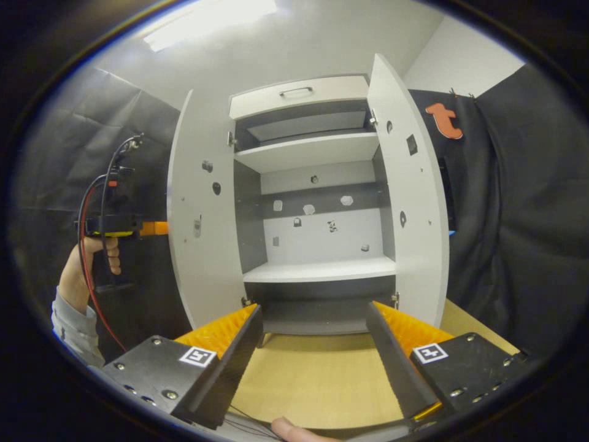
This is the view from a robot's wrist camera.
Can you tell if the spot at pixel (x=367, y=357) is more than 30 centimetres away from the camera? (yes/no) yes
Estimate depth: the shoe cabinet at pixel (x=311, y=202). In centimeters, please. 81.8 centimetres
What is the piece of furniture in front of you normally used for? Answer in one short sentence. It is used for storing things on its shelves.
Estimate depth: the drawer at pixel (x=296, y=93). In centimeters, please. 53.3 centimetres
Estimate, in the real 3D scene, the distance from the drawer at pixel (x=296, y=93) to the shoe cabinet at pixel (x=311, y=202). In centimeters, please. 49.7 centimetres
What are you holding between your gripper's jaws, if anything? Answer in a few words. Nothing, the jaws are open.
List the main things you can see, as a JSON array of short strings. ["open white cabinet", "black cloth", "orange letter t", "ceiling light", "gripper jaws", "person's hand holding a device", "wooden surface"]
